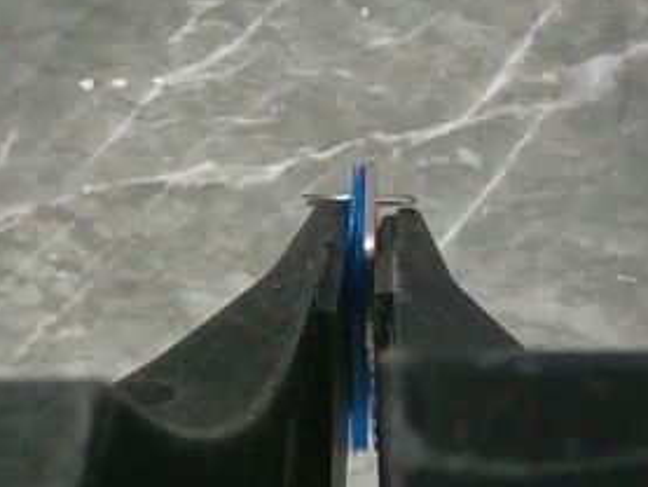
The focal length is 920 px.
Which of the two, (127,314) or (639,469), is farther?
(127,314)

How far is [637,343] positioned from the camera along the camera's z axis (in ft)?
1.006

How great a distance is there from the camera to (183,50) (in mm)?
314

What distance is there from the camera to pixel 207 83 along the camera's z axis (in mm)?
314

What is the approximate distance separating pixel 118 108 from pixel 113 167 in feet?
0.065

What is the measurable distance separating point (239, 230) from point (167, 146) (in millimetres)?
37

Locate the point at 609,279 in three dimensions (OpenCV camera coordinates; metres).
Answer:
(0.096, 0.012, 0.307)

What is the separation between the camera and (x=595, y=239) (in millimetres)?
308

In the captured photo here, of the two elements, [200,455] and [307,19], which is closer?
[200,455]

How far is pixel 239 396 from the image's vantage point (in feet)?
0.262

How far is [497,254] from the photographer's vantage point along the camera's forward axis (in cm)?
30.9

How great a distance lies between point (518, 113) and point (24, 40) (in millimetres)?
170

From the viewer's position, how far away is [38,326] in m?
0.312

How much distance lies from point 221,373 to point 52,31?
0.848ft

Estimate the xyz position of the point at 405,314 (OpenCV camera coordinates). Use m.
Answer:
(0.009, 0.008, 0.102)

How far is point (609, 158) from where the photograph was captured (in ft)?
1.013

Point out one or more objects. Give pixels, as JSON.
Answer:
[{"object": "small blue-headed key", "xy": [354, 303]}]
